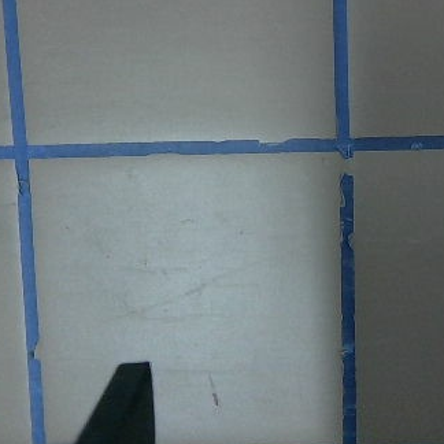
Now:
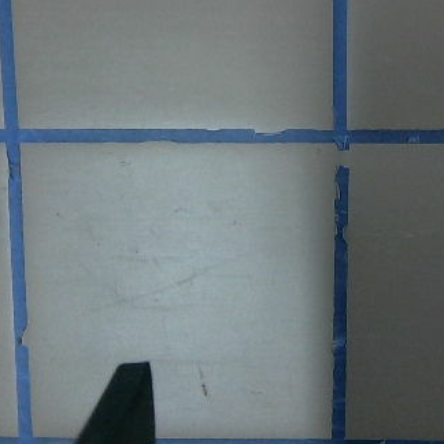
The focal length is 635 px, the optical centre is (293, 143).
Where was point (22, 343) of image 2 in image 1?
[34, 356]
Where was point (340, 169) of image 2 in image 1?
[344, 177]
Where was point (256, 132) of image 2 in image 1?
[261, 142]
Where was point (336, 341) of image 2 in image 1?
[345, 348]
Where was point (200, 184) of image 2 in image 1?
[207, 195]
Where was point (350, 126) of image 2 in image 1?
[353, 135]
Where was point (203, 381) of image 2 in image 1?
[214, 391]
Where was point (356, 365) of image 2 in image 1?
[366, 371]
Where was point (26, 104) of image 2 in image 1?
[34, 121]
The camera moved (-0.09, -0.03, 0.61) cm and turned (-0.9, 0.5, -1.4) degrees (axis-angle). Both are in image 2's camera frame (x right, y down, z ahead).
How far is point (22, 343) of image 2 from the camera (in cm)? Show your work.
Match in image 1: (34, 356)
Lens distortion: small
Corrected for the turn = (34, 356) rotated by (0.9, -0.5, 1.4) degrees = (24, 339)
Shift in y = 339 - 343 = -4 px, too small to triangulate
Depth by eye ~ 48.4 cm
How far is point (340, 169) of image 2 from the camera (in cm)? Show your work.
Match in image 1: (344, 177)
Lens distortion: small
Corrected for the turn = (344, 177) rotated by (0.9, -0.5, 1.4) degrees = (338, 168)
Shift in x = 338 - 340 = -2 px, too small to triangulate
Depth by eye ~ 46.7 cm
